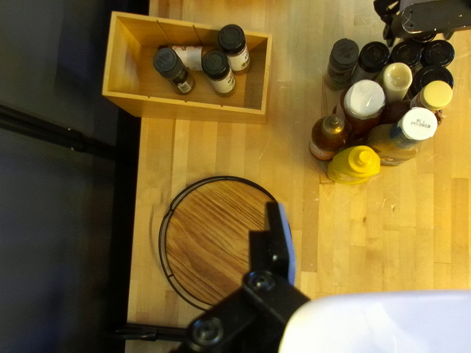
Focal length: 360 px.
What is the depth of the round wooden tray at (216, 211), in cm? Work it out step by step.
True span ≈ 24.1 cm
Opposite edges: (183, 298), (233, 176)
Span in pixels = √((233 − 183)² + (298 − 176)²) = 132 px
Distance from the camera = focal length × true span ÷ span in pixels = 360 × 24.1 ÷ 132 = 65.7 cm
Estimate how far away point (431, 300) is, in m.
0.079
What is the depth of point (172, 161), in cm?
70.1
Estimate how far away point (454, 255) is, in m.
0.612
